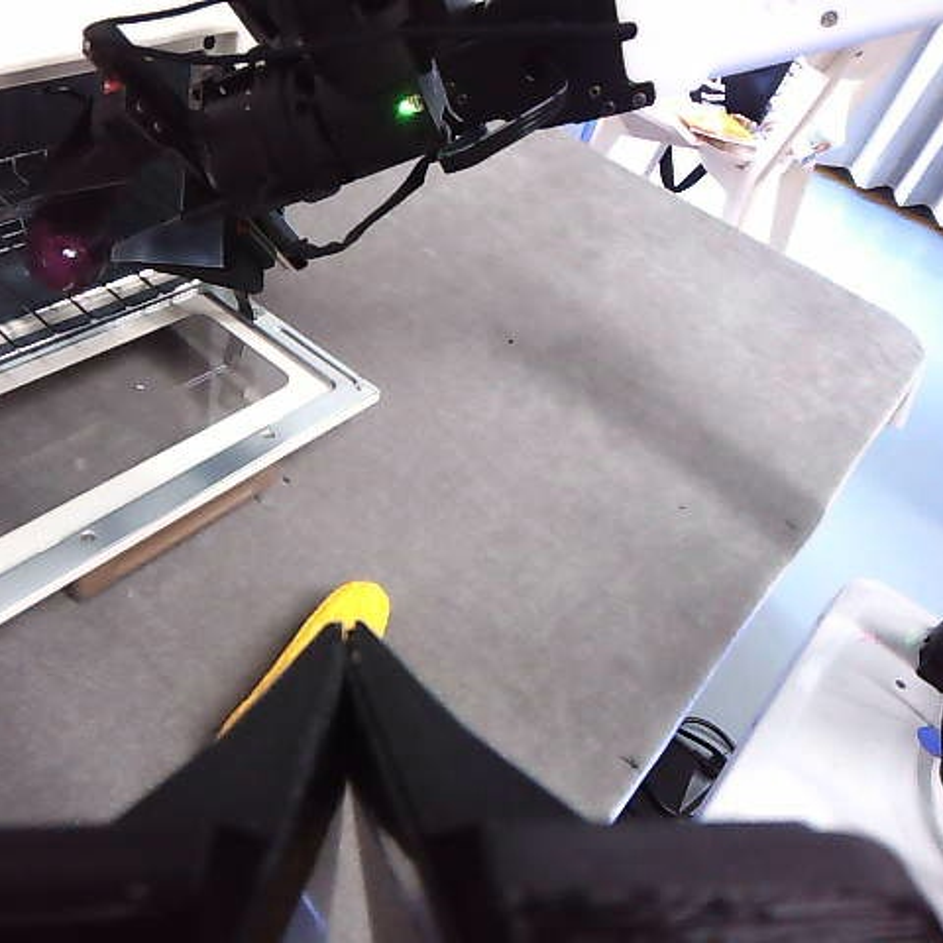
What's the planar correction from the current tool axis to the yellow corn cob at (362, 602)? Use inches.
0.3 in right, 5.7 in down
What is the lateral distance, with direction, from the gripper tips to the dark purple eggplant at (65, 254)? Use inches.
6.0 in left
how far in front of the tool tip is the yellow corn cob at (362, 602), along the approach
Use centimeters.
Approx. 29.0 cm
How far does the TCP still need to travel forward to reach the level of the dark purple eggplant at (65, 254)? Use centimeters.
Approx. 39.3 cm
